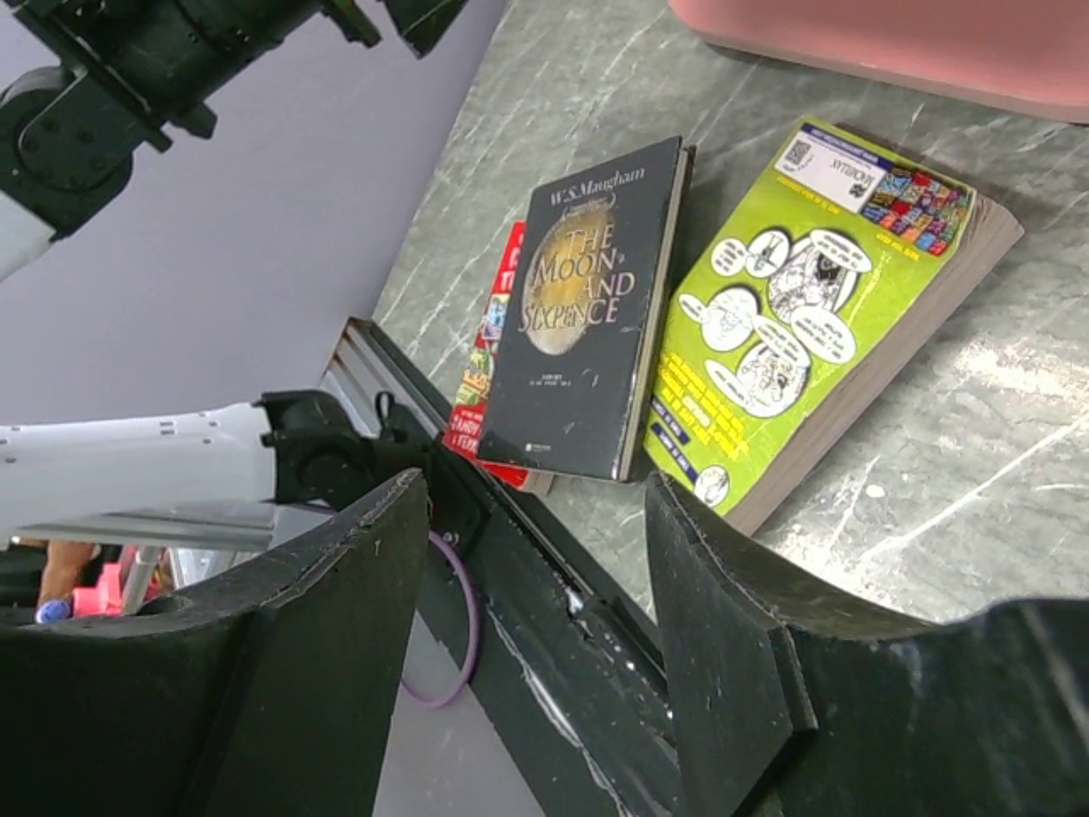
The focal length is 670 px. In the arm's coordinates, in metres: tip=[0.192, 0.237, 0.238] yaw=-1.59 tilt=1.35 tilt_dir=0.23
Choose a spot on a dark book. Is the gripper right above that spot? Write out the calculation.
Dark book: at (587, 297)
Where the gripper would land: (932, 571)
Offset right in the picture ≈ -0.162 m
Offset up in the picture ≈ 0.186 m
Picture right, in the arm's axes = (cos(yaw), sin(yaw)) = (cos(-1.59), sin(-1.59)) = (-0.019, -1.000)
Picture up, in the arm's axes = (-sin(yaw), cos(yaw)) = (1.000, -0.019)
Move = offset right × picture right + offset up × picture up = -0.162 × (-0.019, -1.000) + 0.186 × (1.000, -0.019) = (0.189, 0.158) m
Target = tip + move = (0.192, 0.237) + (0.189, 0.158) = (0.381, 0.395) m
Distance to move = √(0.189² + 0.158²) = 0.246 m
Lined up (within 0.02 m)? 0.246 ≥ 0.02, so no
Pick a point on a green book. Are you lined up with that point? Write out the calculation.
Green book: at (853, 247)
Where the gripper would land: (932, 571)
Offset right in the picture ≈ 0.004 m
Offset up in the picture ≈ 0.149 m
Picture right, in the arm's axes = (cos(yaw), sin(yaw)) = (cos(-1.59), sin(-1.59)) = (-0.019, -1.000)
Picture up, in the arm's axes = (-sin(yaw), cos(yaw)) = (1.000, -0.019)
Move = offset right × picture right + offset up × picture up = 0.004 × (-0.019, -1.000) + 0.149 × (1.000, -0.019) = (0.149, -0.007) m
Target = tip + move = (0.192, 0.237) + (0.149, -0.007) = (0.341, 0.230) m
Distance to move = √(0.149² + (-0.007)²) = 0.149 m
Lined up (within 0.02 m)? 0.149 ≥ 0.02, so no
